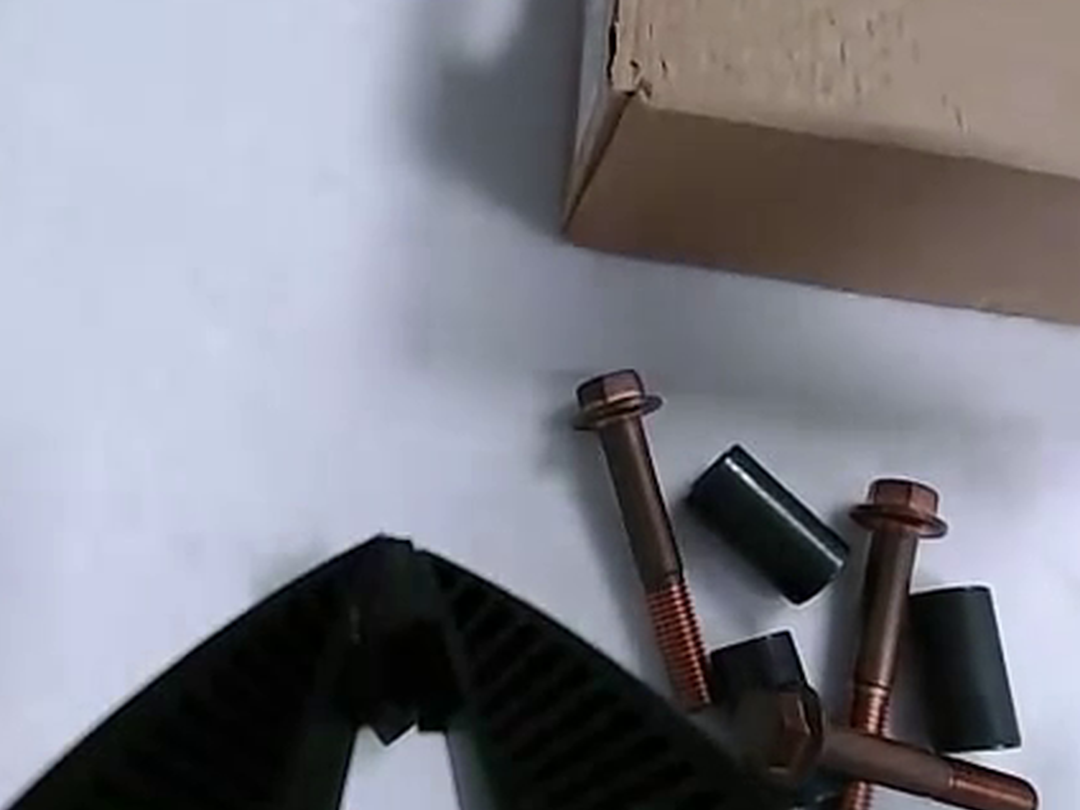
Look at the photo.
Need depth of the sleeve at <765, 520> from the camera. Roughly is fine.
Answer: around 25cm
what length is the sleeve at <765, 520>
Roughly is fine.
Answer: around 3cm
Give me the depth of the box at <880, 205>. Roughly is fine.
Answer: around 24cm
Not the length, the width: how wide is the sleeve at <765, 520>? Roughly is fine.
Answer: around 2cm
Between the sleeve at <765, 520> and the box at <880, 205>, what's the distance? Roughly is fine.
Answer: around 7cm
